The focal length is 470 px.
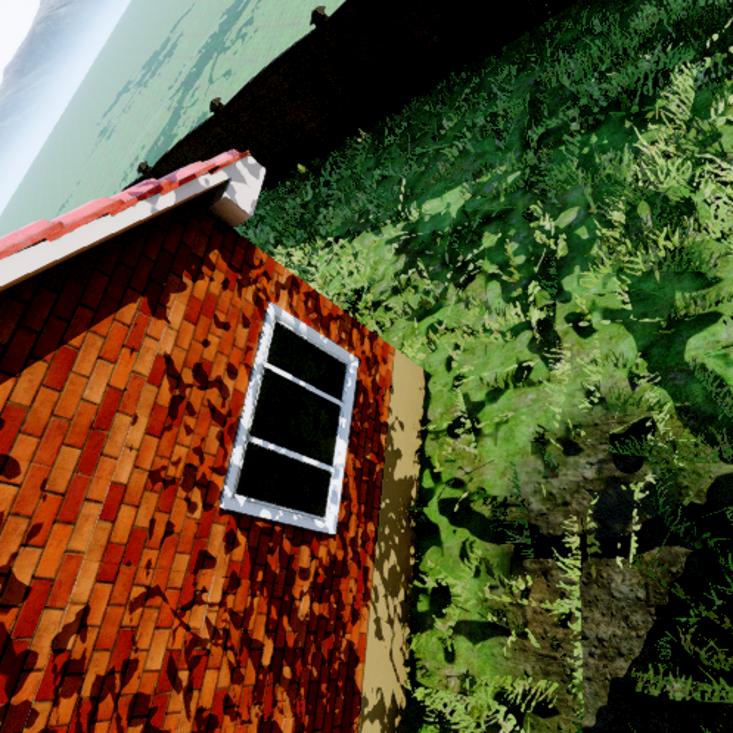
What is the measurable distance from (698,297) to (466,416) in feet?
9.44

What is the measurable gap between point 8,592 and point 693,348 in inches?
235

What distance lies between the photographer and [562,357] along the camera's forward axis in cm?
557

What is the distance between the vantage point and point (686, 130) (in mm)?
5815

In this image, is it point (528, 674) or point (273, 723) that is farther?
point (528, 674)

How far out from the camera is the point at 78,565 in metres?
3.07

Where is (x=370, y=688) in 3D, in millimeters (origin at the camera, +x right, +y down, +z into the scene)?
(52, 3254, 4861)

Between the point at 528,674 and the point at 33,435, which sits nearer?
the point at 33,435

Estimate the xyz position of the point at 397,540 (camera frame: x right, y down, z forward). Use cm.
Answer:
(38, 206, 565)

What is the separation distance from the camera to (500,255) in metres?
6.91

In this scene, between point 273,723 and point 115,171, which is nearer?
point 273,723

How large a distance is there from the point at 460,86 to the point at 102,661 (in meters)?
10.4

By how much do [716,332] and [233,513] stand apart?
497 centimetres

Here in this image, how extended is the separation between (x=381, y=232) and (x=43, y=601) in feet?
25.1

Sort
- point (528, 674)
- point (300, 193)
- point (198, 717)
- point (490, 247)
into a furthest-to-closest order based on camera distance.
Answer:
point (300, 193) → point (490, 247) → point (528, 674) → point (198, 717)

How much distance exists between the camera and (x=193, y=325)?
4.04 meters

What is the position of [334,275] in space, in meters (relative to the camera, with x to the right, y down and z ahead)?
(-0.64, -1.84, 9.39)

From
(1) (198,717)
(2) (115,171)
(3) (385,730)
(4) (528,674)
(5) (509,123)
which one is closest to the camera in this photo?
(1) (198,717)

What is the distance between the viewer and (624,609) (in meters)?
4.30

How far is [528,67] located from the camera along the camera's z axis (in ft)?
27.1

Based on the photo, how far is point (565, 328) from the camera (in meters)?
5.79

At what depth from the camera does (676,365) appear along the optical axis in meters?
4.75

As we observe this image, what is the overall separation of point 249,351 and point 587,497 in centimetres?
372
